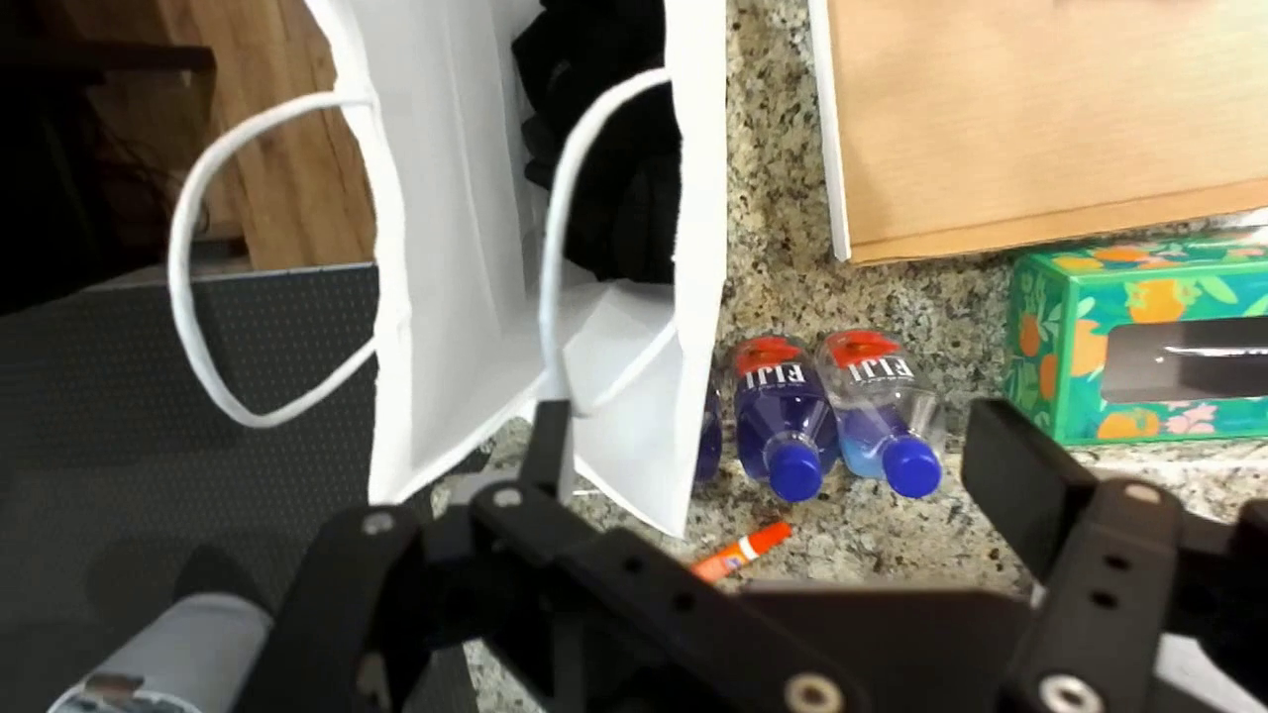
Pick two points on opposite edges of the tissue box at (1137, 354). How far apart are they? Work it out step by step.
Physical span: about 13.1 cm
Opposite edges: (1132, 244), (1141, 440)
Apparent span = sqrt((1141 - 1132)^2 + (440 - 244)^2) = 196 px
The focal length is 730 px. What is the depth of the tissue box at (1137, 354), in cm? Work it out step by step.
Depth = focal length * physical span / apparent span = 730 * 13.1 / 196 = 48.8 cm
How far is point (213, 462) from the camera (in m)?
1.70
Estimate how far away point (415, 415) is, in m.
0.27
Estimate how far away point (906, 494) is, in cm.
42.1
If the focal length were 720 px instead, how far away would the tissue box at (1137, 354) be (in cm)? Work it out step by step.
Depth = focal length * physical span / apparent span = 720 * 13.1 / 196 = 48.1 cm
